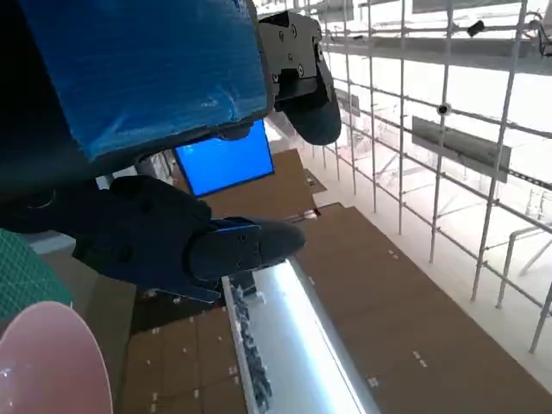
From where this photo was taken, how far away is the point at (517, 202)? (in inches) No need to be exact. The camera sees the point at (517, 202) at a depth of 113 inches.
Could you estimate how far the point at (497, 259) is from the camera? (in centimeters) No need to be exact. The range from the camera to the point at (497, 259) is 304 centimeters.
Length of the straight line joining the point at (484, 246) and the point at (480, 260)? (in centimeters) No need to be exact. In the real scene, the point at (484, 246) and the point at (480, 260) are separated by 14 centimeters, point to point.
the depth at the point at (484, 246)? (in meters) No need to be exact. The estimated depth of the point at (484, 246) from the camera is 3.08 meters.
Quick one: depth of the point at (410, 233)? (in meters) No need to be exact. In this image, the depth of the point at (410, 233) is roughly 3.88 meters.
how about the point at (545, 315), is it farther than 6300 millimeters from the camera no
